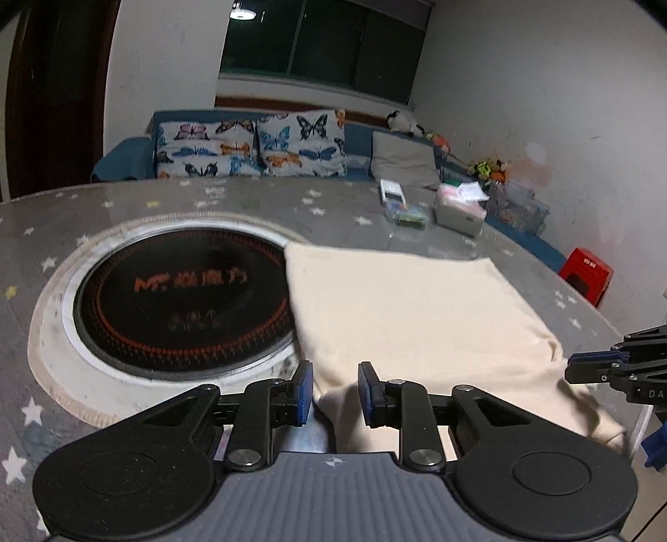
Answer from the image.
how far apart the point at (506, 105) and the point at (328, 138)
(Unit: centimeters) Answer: about 154.0 centimeters
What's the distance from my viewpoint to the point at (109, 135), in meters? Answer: about 1.433 meters
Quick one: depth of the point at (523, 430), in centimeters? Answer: about 6.1 centimeters
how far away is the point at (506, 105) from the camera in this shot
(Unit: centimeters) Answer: about 192.1 centimeters
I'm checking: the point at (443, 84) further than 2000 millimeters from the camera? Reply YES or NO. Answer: YES
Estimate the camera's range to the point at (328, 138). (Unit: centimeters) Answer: about 192.3 centimeters
